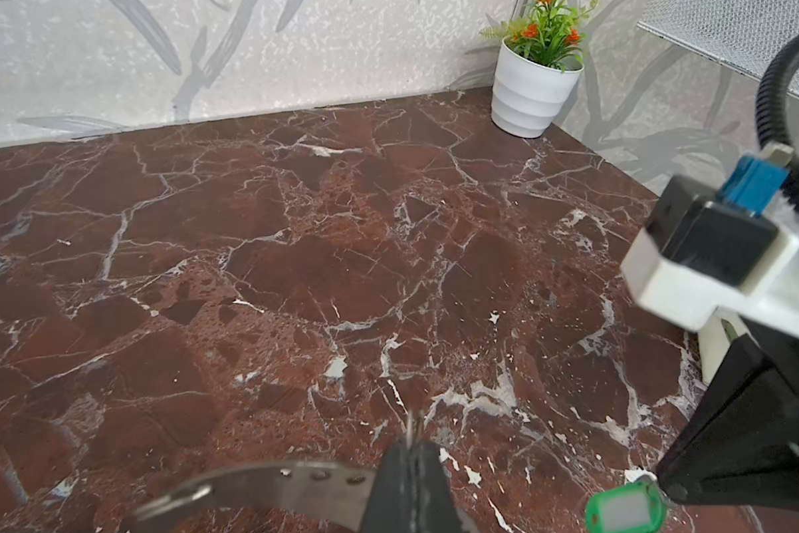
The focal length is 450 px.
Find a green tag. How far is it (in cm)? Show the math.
Pixel: (623, 510)
Opposite edges: (586, 526), (664, 501)
Span in the image = √((664 - 586)² + (526 - 501)²) = 82 px
True span ≈ 4.6 cm
Depth = focal length × true span / span in the image = 450 × 4.6 / 82 = 25.2 cm
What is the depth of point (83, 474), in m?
0.265
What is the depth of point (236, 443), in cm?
29.6
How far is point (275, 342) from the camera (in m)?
0.356
